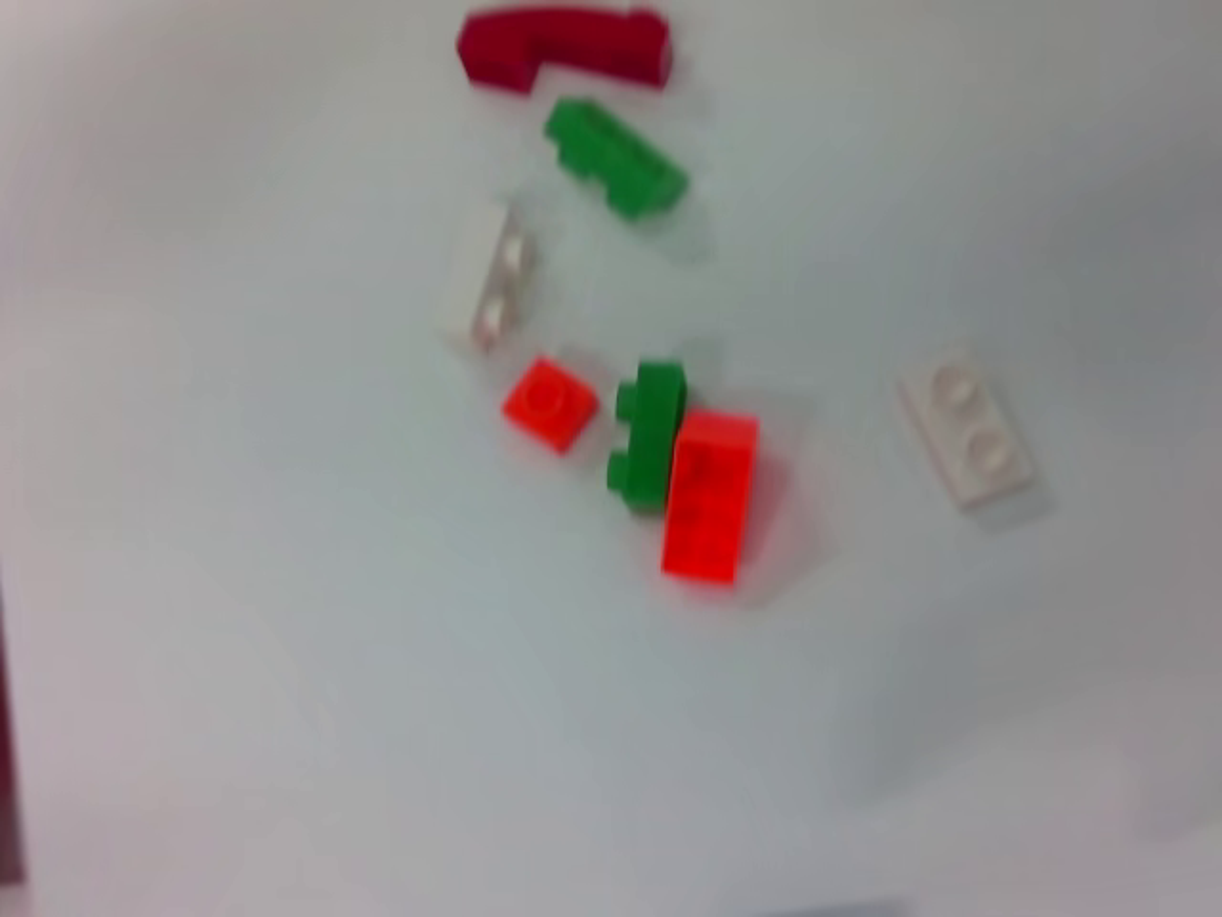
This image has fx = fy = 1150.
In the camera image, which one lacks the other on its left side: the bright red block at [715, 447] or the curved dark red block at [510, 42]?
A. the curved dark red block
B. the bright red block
A
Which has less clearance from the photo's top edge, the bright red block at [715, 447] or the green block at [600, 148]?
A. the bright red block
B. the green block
B
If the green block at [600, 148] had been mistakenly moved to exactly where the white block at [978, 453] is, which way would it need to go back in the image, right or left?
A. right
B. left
B
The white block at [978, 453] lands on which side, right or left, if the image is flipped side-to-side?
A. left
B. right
A
